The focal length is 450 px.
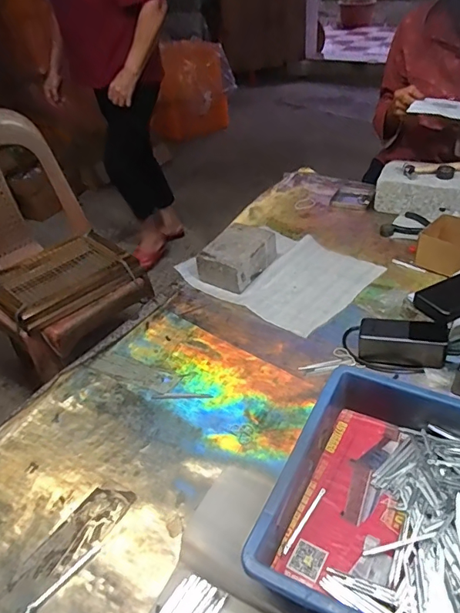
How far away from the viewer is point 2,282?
1179 millimetres

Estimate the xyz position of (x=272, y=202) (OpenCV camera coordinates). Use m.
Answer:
(0.107, -0.254, 1.127)

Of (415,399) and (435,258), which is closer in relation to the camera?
(415,399)

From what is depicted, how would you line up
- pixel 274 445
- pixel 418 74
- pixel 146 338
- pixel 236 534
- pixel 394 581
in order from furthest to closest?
1. pixel 418 74
2. pixel 146 338
3. pixel 274 445
4. pixel 236 534
5. pixel 394 581

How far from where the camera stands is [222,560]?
1.532 feet

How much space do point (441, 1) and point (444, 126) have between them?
27.0 centimetres

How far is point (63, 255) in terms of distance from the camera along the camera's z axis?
1.282 metres

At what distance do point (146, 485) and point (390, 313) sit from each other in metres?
0.489

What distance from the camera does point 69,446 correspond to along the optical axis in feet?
2.030

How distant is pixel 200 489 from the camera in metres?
0.548

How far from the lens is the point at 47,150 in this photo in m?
1.257

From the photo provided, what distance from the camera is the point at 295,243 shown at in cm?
97.5

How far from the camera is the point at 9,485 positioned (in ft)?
1.897

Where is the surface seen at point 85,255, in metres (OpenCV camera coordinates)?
(-0.402, -0.140, 1.311)

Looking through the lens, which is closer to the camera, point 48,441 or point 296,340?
point 48,441

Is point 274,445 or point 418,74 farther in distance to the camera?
point 418,74

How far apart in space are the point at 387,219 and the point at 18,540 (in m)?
0.917

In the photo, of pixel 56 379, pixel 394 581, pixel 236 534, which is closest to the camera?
pixel 394 581

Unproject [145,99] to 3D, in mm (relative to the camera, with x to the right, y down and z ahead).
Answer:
(-276, -685, 1580)

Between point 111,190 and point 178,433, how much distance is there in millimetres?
1833

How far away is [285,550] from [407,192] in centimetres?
82.4

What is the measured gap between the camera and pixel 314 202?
1124mm

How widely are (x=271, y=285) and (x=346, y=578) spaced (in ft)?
1.761
